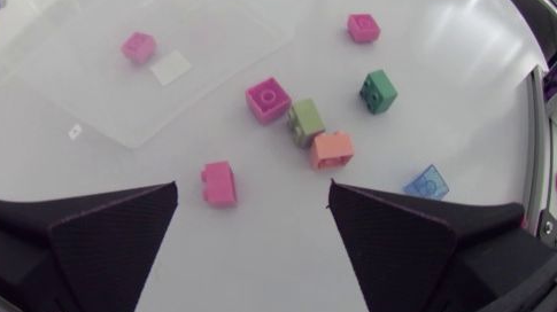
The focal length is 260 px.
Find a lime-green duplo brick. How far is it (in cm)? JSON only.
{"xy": [304, 119], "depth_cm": 21.4}
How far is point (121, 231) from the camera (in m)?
0.061
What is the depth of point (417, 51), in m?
0.284
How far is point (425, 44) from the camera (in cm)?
29.0
